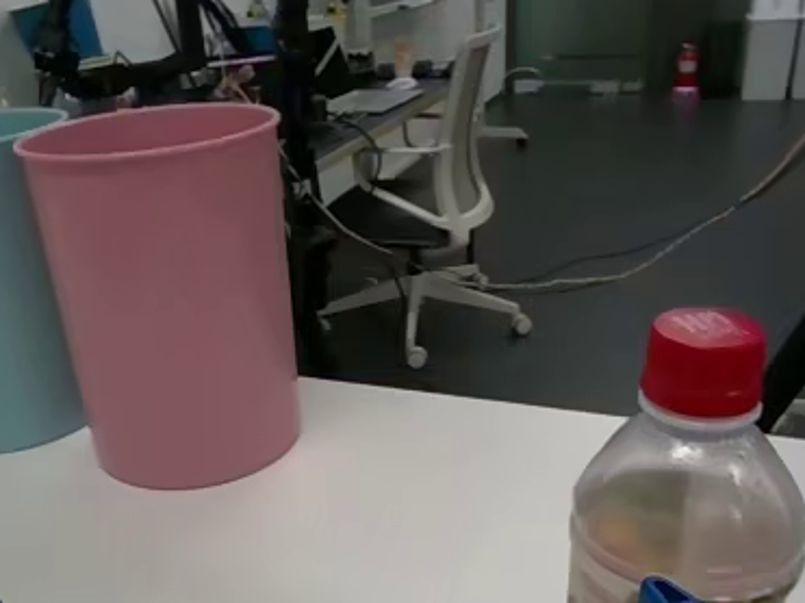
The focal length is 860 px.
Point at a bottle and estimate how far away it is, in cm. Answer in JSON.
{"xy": [695, 482], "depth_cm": 23.4}
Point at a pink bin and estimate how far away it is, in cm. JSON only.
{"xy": [168, 265], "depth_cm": 49.0}
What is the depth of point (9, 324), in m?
0.586
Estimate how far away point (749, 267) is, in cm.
305.4
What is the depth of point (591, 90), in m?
6.632
